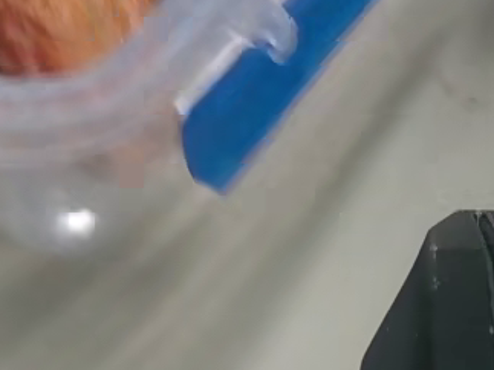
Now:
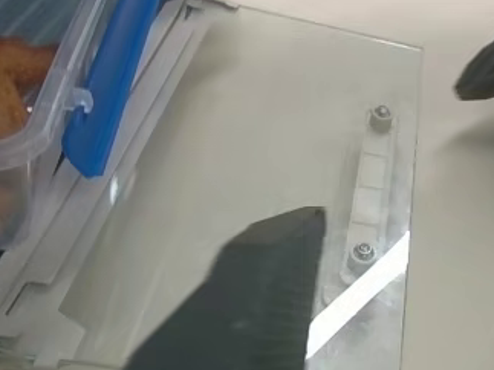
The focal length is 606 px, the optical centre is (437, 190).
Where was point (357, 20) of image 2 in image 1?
out of view
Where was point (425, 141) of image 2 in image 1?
out of view
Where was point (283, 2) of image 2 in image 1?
out of view
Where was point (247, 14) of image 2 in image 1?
out of view
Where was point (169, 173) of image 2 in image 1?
out of view
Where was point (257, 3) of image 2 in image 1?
out of view
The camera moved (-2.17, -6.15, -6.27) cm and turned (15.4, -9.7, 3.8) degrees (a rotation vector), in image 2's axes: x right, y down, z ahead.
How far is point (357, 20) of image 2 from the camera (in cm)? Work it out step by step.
Same point in image 1: out of view, so can't triangulate
Estimated depth ≈ 39.6 cm
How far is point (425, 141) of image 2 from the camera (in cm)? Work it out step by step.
Same point in image 1: out of view, so can't triangulate
Estimated depth ≈ 34.0 cm
